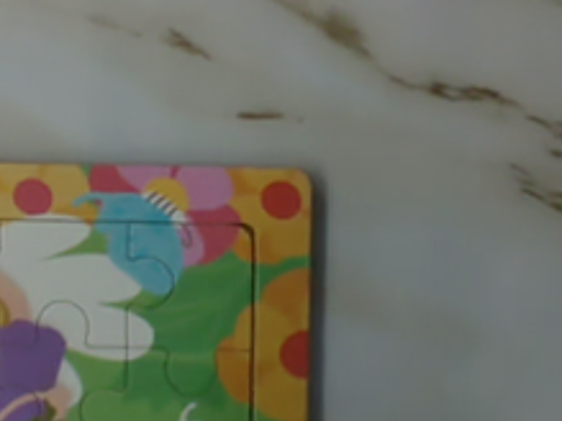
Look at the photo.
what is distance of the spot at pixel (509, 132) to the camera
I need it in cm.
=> Looks like 27.8 cm.
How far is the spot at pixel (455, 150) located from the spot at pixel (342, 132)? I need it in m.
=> approx 0.026 m
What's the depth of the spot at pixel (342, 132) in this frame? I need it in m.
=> Approximately 0.277 m.
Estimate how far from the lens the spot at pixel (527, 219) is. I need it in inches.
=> It's 11.0 in away.
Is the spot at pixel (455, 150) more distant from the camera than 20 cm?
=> Yes
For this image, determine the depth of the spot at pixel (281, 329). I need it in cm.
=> 27.1 cm.
